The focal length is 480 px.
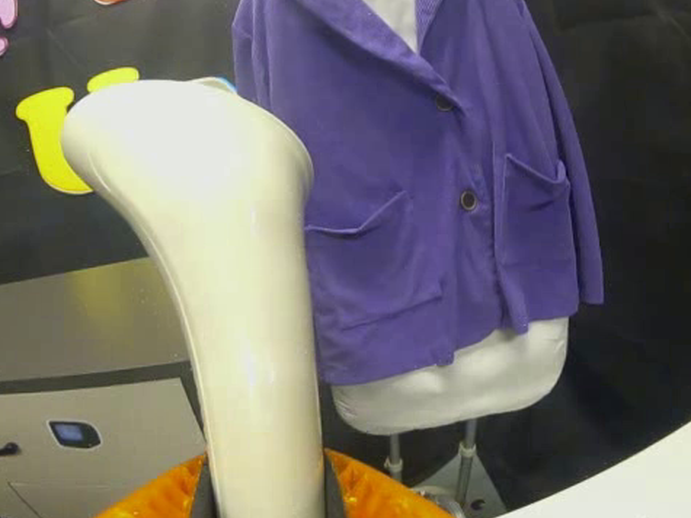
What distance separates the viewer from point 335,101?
0.498m

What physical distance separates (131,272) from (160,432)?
0.243 meters

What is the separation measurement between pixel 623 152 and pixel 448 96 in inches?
25.15

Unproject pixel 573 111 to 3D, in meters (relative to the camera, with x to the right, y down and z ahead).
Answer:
(0.569, -0.398, 1.014)

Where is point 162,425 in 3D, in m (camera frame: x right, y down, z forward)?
(-0.145, 0.159, 0.349)

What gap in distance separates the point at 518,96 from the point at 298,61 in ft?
0.848

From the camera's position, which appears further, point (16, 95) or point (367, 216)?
point (16, 95)

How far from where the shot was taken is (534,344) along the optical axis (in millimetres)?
563

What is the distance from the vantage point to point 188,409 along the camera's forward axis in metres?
0.347

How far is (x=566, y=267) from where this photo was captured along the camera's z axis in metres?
0.556

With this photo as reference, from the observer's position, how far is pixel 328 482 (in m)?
0.117

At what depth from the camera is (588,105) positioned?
957 mm

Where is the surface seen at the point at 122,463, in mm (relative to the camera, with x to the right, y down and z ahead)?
(-192, 215, 359)

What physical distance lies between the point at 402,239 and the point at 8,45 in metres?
1.056

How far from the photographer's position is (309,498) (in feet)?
0.360

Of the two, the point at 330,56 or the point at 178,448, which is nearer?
the point at 178,448

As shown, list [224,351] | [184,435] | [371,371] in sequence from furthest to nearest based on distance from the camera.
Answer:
[371,371]
[184,435]
[224,351]

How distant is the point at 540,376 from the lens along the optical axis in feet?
1.901

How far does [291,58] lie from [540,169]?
31.9 cm

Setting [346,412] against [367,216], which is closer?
[367,216]

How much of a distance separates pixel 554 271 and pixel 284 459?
20.57 inches

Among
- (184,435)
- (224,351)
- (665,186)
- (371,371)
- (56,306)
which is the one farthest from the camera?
(665,186)

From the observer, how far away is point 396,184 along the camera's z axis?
522 mm
